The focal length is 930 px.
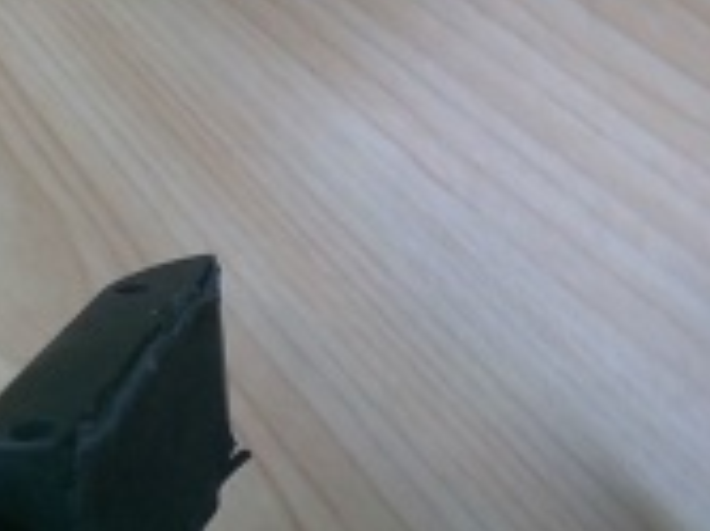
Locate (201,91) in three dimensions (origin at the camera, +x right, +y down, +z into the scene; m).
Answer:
(-0.024, -0.028, 0.149)

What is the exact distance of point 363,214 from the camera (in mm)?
140

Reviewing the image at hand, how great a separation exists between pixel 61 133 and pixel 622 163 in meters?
0.09

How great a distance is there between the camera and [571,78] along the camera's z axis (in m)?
0.15

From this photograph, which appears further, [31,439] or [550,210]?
[550,210]

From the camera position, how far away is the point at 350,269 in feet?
0.45

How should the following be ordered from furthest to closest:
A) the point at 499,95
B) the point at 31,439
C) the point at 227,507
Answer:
the point at 499,95 > the point at 227,507 > the point at 31,439

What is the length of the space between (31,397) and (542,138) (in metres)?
0.10

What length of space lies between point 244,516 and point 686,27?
10.9 centimetres

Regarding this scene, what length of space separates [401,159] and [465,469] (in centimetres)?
4.9

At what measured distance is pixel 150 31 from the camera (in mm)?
154

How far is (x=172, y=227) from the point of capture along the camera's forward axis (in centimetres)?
13.9

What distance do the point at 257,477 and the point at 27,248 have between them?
47 millimetres

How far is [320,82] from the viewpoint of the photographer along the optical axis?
15.0 centimetres

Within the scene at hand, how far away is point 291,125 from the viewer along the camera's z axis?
147mm

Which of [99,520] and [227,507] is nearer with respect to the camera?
[99,520]

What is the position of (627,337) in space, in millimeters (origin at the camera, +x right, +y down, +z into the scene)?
(40, 11, 132)

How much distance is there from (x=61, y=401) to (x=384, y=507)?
0.06 meters

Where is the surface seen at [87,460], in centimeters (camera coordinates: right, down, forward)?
(-1.8, 1.3, 6.5)

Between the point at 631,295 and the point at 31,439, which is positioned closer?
the point at 31,439

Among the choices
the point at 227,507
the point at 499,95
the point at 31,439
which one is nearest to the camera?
the point at 31,439

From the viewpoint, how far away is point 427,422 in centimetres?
12.7

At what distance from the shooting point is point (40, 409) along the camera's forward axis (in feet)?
0.22
